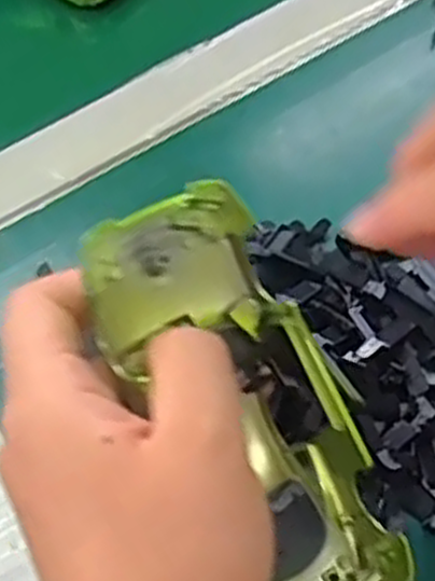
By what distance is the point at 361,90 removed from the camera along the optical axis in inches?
17.34

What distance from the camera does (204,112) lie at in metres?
0.421

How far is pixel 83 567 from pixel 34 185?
242 mm

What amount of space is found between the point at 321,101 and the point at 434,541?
0.231 meters

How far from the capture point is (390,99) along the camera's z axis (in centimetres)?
44.0

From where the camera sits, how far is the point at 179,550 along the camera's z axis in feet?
0.607

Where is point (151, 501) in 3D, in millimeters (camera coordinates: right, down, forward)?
(-15, 48, 187)

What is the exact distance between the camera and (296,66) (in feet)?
1.432

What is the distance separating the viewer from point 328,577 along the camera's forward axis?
254 mm

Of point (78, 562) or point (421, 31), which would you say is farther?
point (421, 31)

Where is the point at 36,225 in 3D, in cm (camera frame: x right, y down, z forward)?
(-8.2, -2.8, 39.3)

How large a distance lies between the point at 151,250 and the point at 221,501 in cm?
8.5

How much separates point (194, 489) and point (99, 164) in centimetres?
24.3

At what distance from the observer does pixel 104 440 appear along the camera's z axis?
196 mm

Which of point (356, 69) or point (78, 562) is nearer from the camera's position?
point (78, 562)

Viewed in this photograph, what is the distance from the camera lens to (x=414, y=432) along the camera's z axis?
308mm

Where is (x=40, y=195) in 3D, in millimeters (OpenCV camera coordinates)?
(-81, -42, 398)

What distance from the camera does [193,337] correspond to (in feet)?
0.729

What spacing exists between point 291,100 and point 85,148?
0.338 ft

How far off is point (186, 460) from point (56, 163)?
0.247 meters
